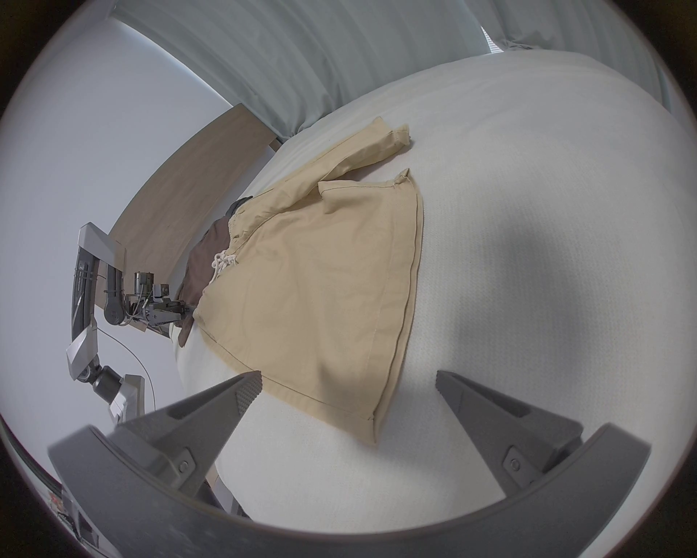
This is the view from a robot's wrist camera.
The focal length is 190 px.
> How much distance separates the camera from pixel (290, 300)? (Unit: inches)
7.4
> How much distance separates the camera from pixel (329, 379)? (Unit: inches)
4.9
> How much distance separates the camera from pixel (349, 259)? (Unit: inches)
6.7
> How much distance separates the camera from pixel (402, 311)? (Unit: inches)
4.8
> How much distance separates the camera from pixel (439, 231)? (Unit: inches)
5.4
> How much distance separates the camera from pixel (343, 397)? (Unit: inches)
4.5
